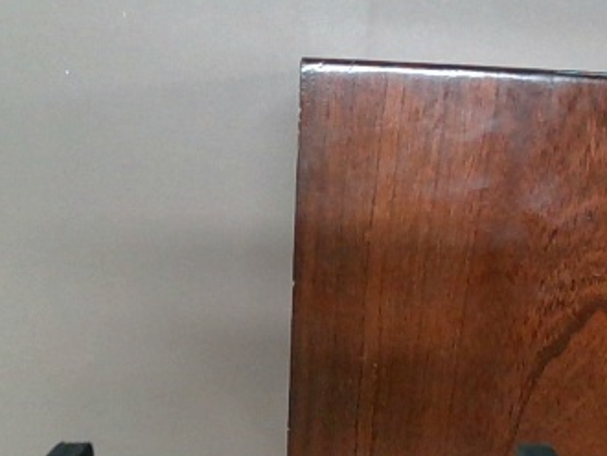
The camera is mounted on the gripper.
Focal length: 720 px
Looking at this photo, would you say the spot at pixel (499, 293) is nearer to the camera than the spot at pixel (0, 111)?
Yes
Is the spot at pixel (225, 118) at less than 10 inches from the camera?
No
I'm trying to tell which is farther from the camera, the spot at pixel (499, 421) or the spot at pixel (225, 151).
The spot at pixel (225, 151)
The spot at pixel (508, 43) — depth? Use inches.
21.0 inches
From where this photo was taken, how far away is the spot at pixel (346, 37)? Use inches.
21.4 inches
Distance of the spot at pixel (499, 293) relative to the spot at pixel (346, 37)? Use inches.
10.5 inches
